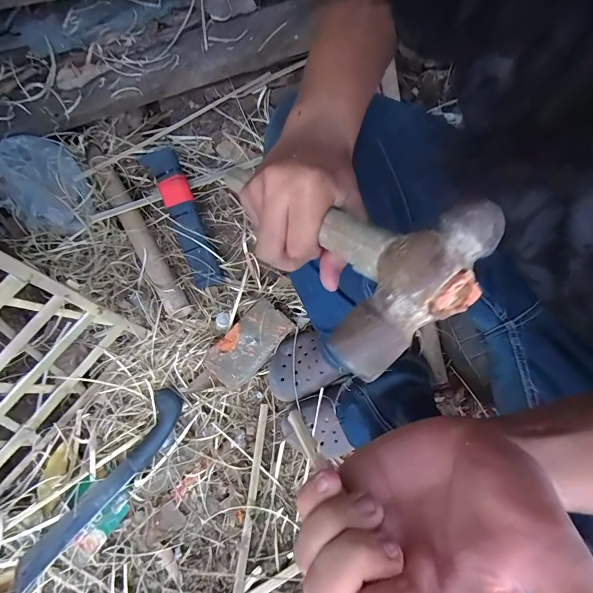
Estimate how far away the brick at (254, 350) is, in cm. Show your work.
Opposite edges: (281, 311), (215, 378)
Actual size ≈ 17.6 cm
Size in the image = √((281 − 215)² + (378 − 311)²) = 94 px
Focal length ≈ 350 px
Depth = focal length × actual size ÷ size in the image = 350 × 17.6 ÷ 94 = 65.5 cm
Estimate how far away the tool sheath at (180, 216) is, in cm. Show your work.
Opposite edges: (154, 150), (217, 286)
Actual size ≈ 31.3 cm
Size in the image = √((217 − 154)² + (286 − 150)²) = 150 px
Depth = focal length × actual size ÷ size in the image = 350 × 31.3 ÷ 150 = 73.0 cm
